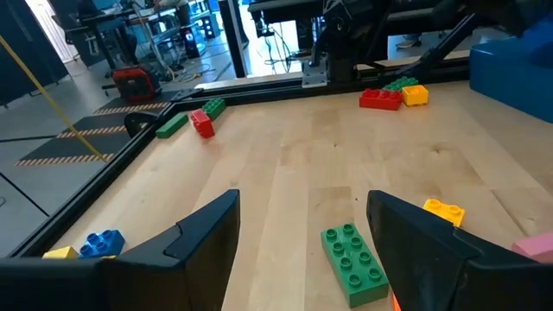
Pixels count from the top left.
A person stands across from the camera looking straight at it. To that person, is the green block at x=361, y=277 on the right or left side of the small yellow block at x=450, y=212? Right.
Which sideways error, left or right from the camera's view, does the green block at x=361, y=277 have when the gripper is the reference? Right.
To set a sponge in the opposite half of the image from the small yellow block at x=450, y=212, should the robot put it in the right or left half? Left.
